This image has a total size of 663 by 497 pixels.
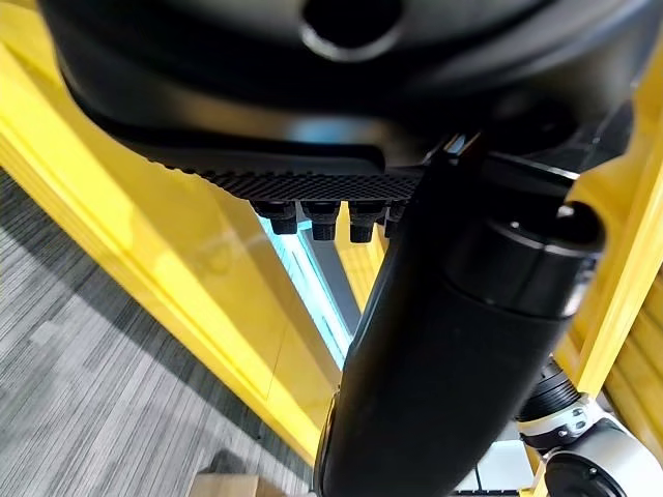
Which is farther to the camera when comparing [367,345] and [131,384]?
[131,384]

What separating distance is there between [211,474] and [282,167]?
3.092 feet

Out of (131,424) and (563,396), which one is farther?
(131,424)

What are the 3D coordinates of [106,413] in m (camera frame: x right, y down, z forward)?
(-0.451, 0.287, 0.589)

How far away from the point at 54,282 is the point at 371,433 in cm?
69.7

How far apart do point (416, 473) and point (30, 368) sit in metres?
0.676

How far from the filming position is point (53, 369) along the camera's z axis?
0.522 m

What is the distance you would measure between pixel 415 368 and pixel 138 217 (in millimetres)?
684

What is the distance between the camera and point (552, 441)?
10.06 inches

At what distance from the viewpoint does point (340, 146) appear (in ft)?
0.186

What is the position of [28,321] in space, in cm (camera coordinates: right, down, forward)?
(-50.9, 9.7, 49.9)

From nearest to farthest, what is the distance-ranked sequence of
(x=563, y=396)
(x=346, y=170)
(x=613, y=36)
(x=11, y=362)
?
(x=613, y=36), (x=346, y=170), (x=563, y=396), (x=11, y=362)

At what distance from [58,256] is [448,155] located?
72.7 centimetres

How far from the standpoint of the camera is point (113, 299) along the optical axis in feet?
2.096

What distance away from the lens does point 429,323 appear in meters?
0.057

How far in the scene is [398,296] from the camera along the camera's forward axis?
60 millimetres

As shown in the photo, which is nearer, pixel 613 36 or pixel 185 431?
pixel 613 36

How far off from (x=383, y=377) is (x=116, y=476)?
2.565 feet

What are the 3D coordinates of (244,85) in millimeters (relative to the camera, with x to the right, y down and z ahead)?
(-15, -26, 47)

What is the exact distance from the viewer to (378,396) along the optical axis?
6.8cm

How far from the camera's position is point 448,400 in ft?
0.203

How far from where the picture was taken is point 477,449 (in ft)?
0.216

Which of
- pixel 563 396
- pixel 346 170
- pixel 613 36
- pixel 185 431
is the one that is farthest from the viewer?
pixel 185 431
